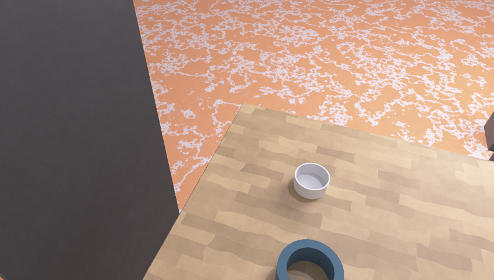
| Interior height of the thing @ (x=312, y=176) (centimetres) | 2.8 |
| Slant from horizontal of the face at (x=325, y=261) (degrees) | 90 |
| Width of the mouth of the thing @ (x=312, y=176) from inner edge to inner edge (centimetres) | 6.6 |
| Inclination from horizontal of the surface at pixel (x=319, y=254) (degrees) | 89 |
